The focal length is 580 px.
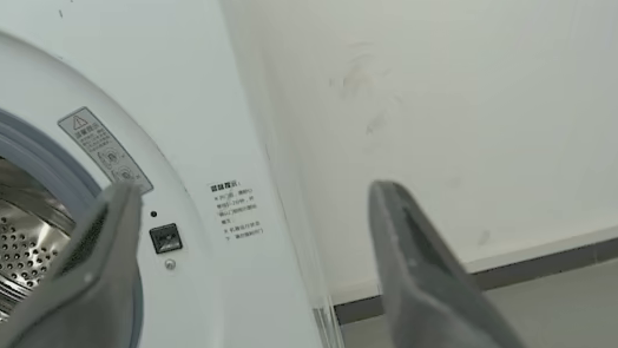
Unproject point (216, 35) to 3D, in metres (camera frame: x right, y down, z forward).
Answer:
(-0.065, -0.096, 0.397)

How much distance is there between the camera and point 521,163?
1.087 meters

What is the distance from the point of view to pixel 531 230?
1.132 m

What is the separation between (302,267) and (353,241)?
65.4 cm

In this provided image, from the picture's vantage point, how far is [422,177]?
1079mm

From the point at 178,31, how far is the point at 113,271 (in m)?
0.330

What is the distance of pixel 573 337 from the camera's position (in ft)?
3.221

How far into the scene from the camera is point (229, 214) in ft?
1.440

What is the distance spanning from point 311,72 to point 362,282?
414 millimetres

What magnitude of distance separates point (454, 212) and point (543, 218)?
6.48 inches

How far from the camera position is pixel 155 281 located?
0.475 m

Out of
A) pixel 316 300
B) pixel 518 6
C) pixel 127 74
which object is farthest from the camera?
pixel 518 6

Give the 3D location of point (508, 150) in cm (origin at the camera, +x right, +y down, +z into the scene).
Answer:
(35.0, -4.3, 107.8)

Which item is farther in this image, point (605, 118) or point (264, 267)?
point (605, 118)

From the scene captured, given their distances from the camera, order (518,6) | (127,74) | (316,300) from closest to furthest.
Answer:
1. (127,74)
2. (316,300)
3. (518,6)

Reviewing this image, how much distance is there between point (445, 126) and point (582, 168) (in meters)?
0.264

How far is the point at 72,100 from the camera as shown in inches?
16.66

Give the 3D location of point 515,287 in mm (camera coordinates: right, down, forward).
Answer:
(385, 214, 1148)

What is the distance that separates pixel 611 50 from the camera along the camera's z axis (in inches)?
40.71

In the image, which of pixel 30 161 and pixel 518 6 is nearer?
pixel 30 161

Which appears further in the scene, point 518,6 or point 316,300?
point 518,6

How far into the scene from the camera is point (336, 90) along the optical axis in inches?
40.23

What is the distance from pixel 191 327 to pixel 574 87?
837 mm
